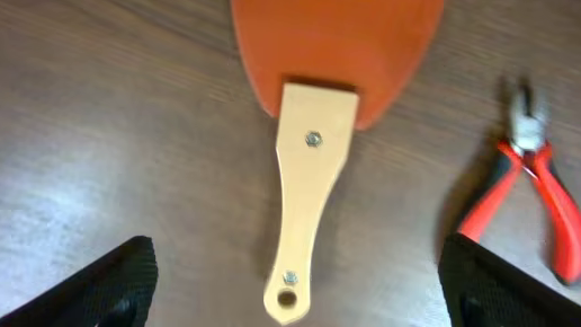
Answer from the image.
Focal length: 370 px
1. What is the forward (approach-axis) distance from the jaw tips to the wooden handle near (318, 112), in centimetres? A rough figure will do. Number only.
8
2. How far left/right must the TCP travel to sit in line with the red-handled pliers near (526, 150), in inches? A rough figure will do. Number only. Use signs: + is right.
+4
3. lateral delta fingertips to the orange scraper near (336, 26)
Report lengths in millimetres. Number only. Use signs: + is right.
+17
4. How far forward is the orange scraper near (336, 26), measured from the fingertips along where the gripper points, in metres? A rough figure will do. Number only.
0.10
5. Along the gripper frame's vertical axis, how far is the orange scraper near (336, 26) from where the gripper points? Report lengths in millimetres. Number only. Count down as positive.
-39
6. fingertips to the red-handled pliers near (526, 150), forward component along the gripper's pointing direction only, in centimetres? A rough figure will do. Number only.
8
